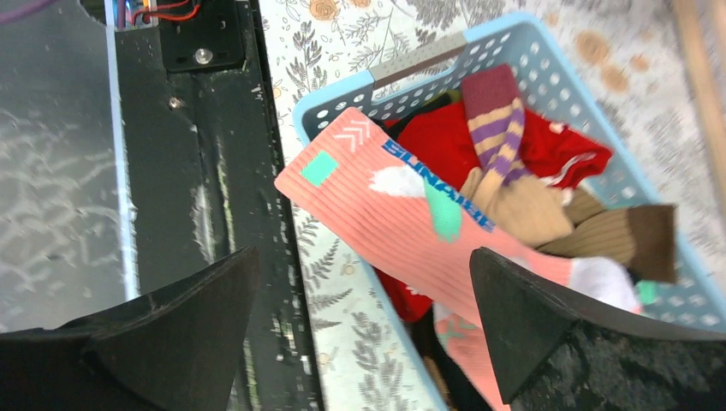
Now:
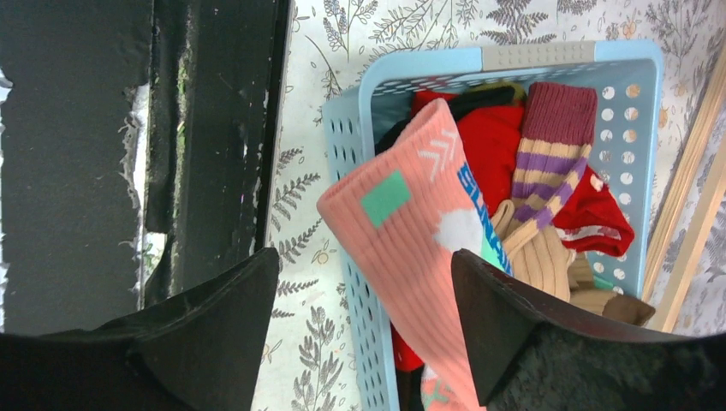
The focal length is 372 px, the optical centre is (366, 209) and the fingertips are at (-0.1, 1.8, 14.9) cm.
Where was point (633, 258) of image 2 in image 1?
[626, 170]
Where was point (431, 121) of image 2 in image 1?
[338, 117]
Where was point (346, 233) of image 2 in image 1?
[294, 194]
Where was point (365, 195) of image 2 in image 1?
[301, 169]
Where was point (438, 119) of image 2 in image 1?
[345, 115]
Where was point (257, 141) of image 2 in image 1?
[275, 198]
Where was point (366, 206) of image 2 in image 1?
[305, 176]
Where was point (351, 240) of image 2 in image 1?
[299, 197]
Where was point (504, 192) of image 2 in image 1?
[468, 163]
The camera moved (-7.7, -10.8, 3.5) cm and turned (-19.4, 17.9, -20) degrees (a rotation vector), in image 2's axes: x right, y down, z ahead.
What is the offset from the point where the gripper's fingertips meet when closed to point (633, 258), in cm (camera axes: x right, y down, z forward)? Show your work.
Match in image 1: (626, 170)
Lens distortion: small
With the camera's turn undone = (626, 170) rotated by (19.4, -17.9, 20) degrees = (508, 119)
Disparity in y = 119 - 258 = -139 px
Pixels from centre = 119 - 209 = -90 px
Depth = (focal length × move down - pixels from centre × move ahead) / disparity = (372 × (-10.8) - (-90) × 3.5) / (-139) = (-4017.6 - (-315)) / (-139) = -3702.6 / (-139) = 26.6 cm
Right of the camera ≈ 19.4 cm
Down from the camera ≈ 3.5 cm
Offset = (right, down, depth) - fingertips = (19.4, 3.5, 26.6) - (-0.1, 1.8, 14.9) = (19.5, 1.7, 11.7) cm
Would closing now pinch that exact spot? no
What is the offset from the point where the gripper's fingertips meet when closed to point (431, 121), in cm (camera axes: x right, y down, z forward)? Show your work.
Match in image 1: (338, 117)
Lens distortion: small
With the camera's turn undone = (338, 117) rotated by (19.4, -17.9, 20) degrees = (269, -75)
Disparity in y = -75 - 121 = -196 px
Pixels from centre = -75 - 209 = -284 px
Depth = (focal length × move down - pixels from centre × move ahead) / disparity = (372 × (-10.8) - (-284) × 3.5) / (-196) = (-4017.6 - (-994)) / (-196) = -3023.6 / (-196) = 15.4 cm
Right of the camera = (x - centre x) × depth / focal length = (431 - 366) × 15.4 / 372 = 2.7 cm
Down from the camera = (y - centre y) × depth / focal length = (121 - 209) × 15.4 / 372 = -3.6 cm
Offset = (right, down, depth) - fingertips = (2.7, -3.6, 15.4) - (-0.1, 1.8, 14.9) = (2.8, -5.4, 0.5) cm
Would closing now pinch that exact spot? no
